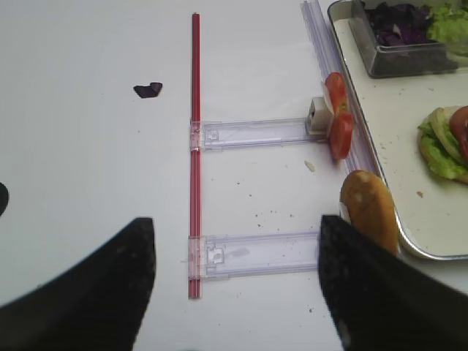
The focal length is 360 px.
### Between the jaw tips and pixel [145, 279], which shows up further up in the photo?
the jaw tips

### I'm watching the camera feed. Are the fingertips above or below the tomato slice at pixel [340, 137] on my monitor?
below

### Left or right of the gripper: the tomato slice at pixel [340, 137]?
right

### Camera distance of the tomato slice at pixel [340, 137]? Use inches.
13.8

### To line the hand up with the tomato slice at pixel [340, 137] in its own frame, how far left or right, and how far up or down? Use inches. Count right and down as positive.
[4.1, 1.5]

